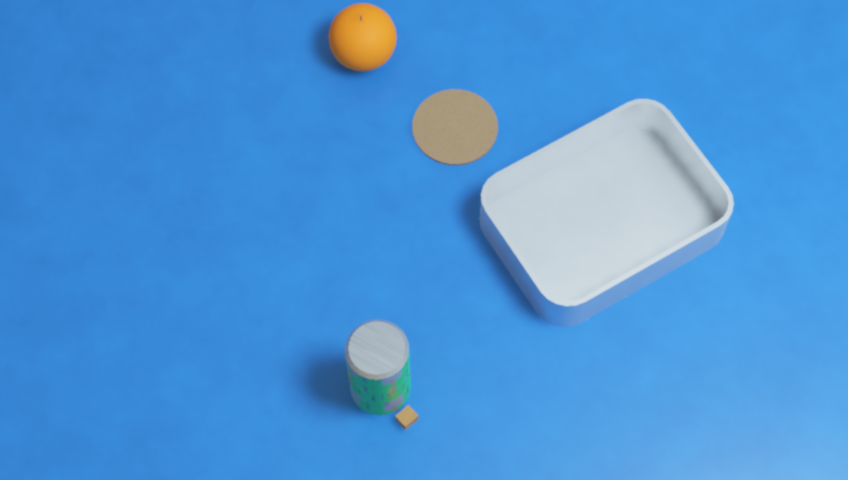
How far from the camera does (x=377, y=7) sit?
5.903 feet

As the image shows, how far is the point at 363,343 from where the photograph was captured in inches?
61.12

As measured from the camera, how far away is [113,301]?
67.20 inches

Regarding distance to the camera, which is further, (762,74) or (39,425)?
(762,74)

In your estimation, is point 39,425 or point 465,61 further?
point 465,61

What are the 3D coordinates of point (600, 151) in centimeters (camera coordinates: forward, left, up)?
(178.1, -20.8, 10.4)

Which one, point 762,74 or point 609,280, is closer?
point 609,280

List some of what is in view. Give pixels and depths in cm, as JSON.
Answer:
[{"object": "coaster", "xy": [455, 127], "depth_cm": 179.5}, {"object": "block", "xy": [407, 417], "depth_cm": 163.3}]

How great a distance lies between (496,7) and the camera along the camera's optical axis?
1871 mm

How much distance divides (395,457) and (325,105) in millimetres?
446

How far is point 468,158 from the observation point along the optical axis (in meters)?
1.777

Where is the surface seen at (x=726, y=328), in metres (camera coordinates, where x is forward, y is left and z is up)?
(1.688, -0.337, -0.099)

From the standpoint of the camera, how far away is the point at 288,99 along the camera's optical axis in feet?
5.963

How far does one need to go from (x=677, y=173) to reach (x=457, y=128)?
0.865 ft

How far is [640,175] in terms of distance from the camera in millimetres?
1767

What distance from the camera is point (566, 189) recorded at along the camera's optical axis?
176.0 cm

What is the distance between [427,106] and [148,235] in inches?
14.27

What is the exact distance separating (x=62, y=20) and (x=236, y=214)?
35.2cm
